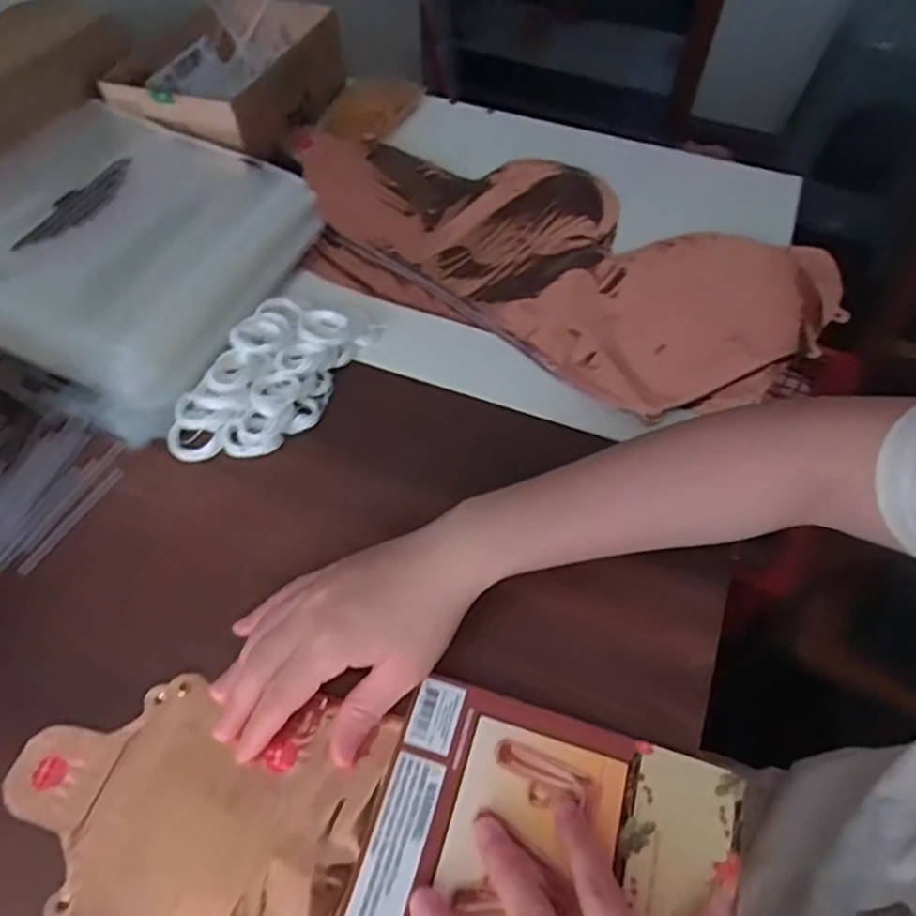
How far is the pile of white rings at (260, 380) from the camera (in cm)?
44.9
